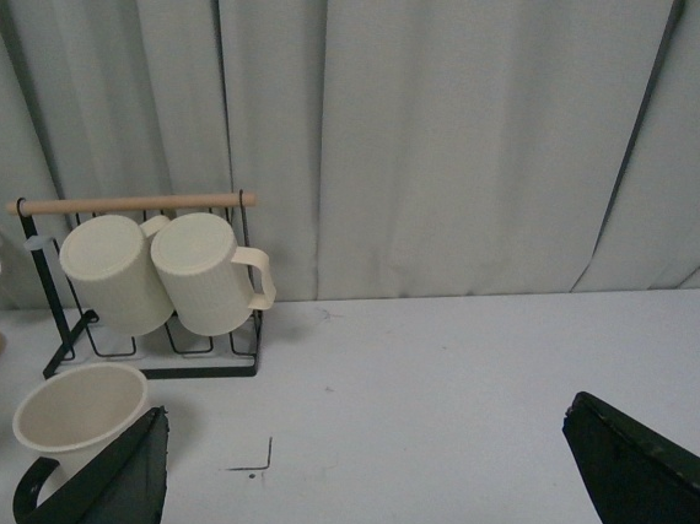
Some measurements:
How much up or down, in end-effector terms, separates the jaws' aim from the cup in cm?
down 21 centimeters
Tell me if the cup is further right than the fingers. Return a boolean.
false
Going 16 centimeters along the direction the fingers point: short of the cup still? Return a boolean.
true
